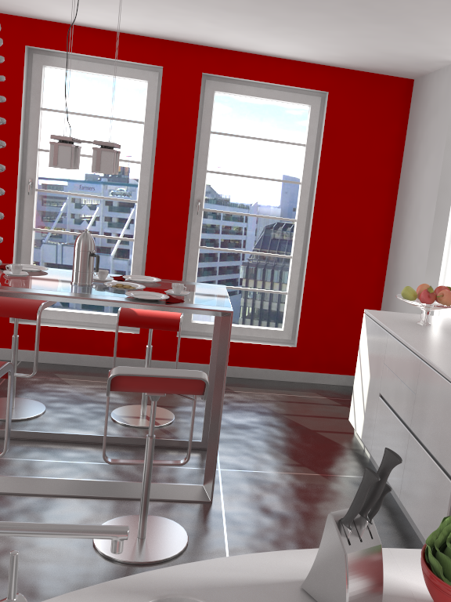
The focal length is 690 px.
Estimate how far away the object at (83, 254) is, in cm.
358.6
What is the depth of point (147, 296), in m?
3.427
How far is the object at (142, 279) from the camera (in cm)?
392.7
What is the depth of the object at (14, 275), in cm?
360.1
